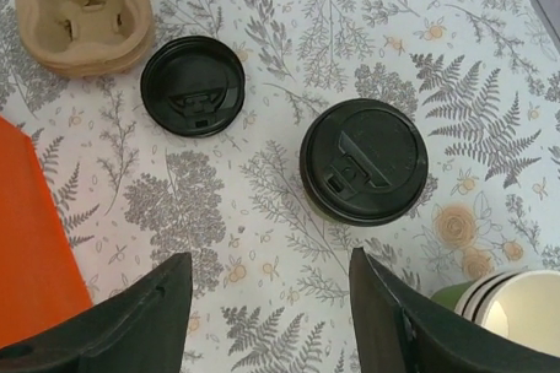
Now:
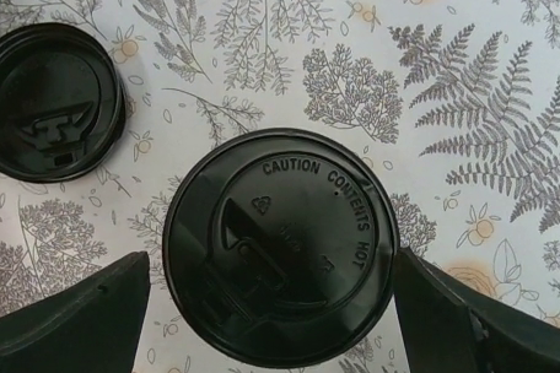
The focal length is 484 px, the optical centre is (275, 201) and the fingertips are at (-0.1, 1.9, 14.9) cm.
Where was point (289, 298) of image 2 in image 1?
[371, 184]
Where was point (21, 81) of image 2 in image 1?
[175, 71]
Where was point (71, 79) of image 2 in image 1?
[209, 72]
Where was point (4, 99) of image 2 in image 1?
[162, 83]
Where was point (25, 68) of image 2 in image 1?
[178, 63]
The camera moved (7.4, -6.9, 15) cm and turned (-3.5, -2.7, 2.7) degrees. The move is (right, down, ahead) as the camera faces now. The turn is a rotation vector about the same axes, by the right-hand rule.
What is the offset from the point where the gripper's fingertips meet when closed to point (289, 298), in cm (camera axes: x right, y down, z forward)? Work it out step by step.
In image 1: (371, 184)
Lens distortion: small
With the camera's turn undone = (371, 184) rotated by (3.5, 2.7, -2.7) degrees = (394, 149)
Disparity in y = 149 - 298 = -149 px
Pixels from centre = 149 - 201 = -52 px
Depth = (focal length * move down - pixels from centre * move ahead) / disparity = (484 * (-6.9) - (-52) * 15) / (-149) = (-3339.6 - (-780)) / (-149) = -2559.6 / (-149) = 17.2 cm
Right of the camera = (x - centre x) * depth / focal length = (289 - 275) * 17.2 / 484 = 0.5 cm
Down from the camera = (y - centre y) * depth / focal length = (298 - 201) * 17.2 / 484 = 3.4 cm
From the fingertips = (right, down, depth) - fingertips = (0.5, 3.4, 17.2) - (-0.1, 1.9, 14.9) = (0.6, 1.5, 2.3) cm
Would the fingertips close on that exact spot? no
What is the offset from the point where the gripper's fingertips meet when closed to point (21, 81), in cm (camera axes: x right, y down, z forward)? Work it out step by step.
In image 1: (175, 71)
Lens distortion: small
With the camera's turn undone = (175, 71) rotated by (3.5, 2.7, -2.7) degrees = (190, 44)
Disparity in x = 190 - 21 = 169 px
Pixels from centre = 190 - 275 = -85 px
Depth = (focal length * move right - pixels from centre * move ahead) / disparity = (484 * 7.4 - (-85) * 15) / 169 = (3581.6 - (-1275)) / 169 = 4856.6 / 169 = 28.7 cm
Right of the camera ≈ -15.2 cm
Down from the camera ≈ -7.2 cm
From the fingertips = (right, down, depth) - fingertips = (-15.2, -7.2, 28.7) - (-0.1, 1.9, 14.9) = (-15.1, -9.1, 13.8) cm
Would the fingertips close on that exact spot? no
